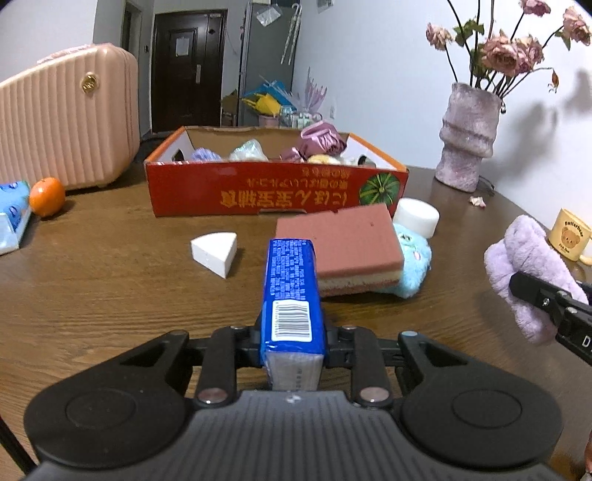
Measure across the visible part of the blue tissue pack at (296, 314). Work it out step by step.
Real size ~ 2.5 cm
Edges: (261, 313), (322, 315)
Apparent size = sqrt((322 - 261)**2 + (315 - 313)**2) = 61 px
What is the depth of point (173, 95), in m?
3.68
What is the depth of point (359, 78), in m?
1.32
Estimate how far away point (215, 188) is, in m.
0.30
